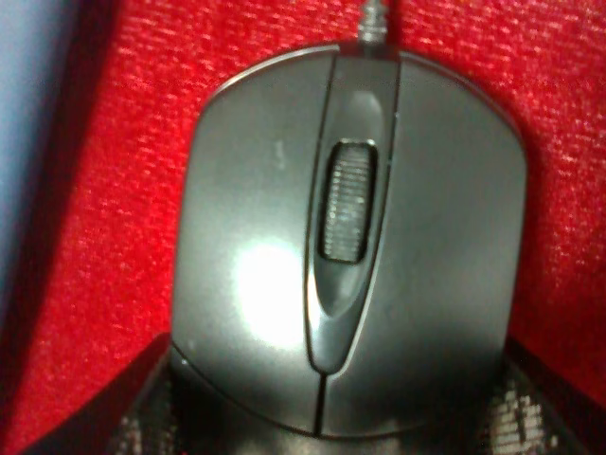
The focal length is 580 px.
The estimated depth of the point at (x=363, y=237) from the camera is 9.5 centimeters.
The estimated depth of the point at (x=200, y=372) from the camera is 10.0 centimeters.
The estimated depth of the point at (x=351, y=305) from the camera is 9.5 centimeters.
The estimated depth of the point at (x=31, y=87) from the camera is 10.3 centimeters.
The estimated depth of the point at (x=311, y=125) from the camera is 9.5 centimeters.
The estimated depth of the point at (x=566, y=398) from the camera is 9.5 centimeters.
